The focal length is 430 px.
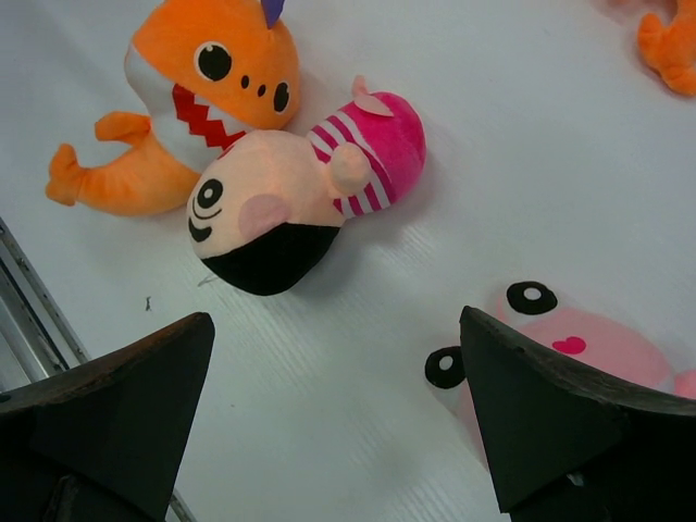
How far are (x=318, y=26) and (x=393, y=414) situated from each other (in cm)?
32.3

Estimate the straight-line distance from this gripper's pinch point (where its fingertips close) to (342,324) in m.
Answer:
0.175

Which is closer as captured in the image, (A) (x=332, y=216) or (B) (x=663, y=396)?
(B) (x=663, y=396)

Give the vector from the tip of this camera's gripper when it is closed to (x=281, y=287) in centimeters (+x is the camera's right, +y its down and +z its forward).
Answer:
(-3.9, -0.4, 12.9)

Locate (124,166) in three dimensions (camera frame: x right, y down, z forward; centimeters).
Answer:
(-16.7, -7.2, 31.5)

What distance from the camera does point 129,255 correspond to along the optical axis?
37.4 cm

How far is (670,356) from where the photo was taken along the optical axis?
270 mm

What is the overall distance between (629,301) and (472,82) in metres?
0.194

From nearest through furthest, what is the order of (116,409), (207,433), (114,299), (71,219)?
(116,409)
(207,433)
(114,299)
(71,219)

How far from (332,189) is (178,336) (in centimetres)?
16.5

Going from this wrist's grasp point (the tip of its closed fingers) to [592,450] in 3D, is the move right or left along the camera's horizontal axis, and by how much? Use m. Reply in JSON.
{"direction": "right", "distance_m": 0.044}

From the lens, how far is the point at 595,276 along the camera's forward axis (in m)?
0.288

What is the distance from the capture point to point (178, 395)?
4.69 inches

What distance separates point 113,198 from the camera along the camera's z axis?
1.059ft

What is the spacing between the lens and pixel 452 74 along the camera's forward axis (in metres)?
0.333

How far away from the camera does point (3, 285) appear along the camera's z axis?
401mm

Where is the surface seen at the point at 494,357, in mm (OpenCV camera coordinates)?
(38, 25, 113)

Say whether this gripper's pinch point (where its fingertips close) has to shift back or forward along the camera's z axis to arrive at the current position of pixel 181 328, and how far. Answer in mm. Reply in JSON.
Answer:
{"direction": "back", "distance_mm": 26}

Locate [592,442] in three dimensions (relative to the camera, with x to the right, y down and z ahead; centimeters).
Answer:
(3.9, 2.9, 6.8)

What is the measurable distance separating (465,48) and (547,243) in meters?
0.165

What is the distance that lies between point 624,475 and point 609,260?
0.266m

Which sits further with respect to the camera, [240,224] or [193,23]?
[193,23]

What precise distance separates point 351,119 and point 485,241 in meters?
0.127

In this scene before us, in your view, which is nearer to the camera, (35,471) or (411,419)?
(35,471)

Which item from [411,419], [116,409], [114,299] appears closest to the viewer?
[116,409]

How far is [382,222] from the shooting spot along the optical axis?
1.073 ft

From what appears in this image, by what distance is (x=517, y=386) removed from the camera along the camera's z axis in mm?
99
